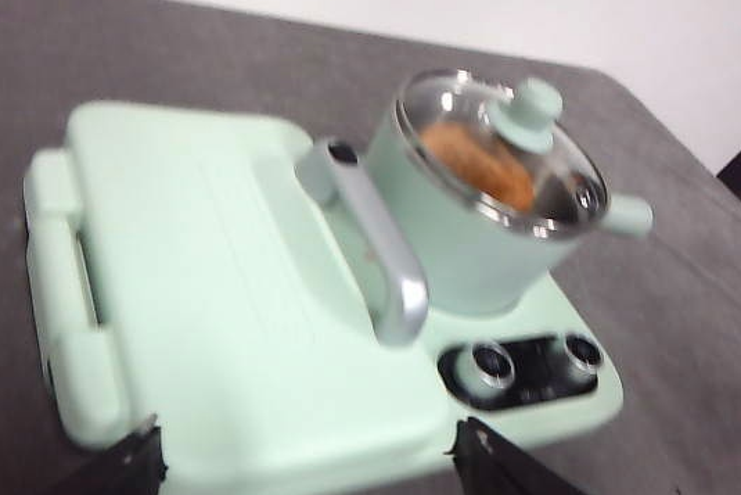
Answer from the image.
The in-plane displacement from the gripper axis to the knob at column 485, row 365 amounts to 4 inches to the right and 4 inches down.
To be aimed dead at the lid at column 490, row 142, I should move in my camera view up.
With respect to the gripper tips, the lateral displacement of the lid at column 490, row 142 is 5 inches to the right.
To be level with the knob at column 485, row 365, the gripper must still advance 9 inches.
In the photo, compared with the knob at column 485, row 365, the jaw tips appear lower.
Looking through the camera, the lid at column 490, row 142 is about 16 inches away.
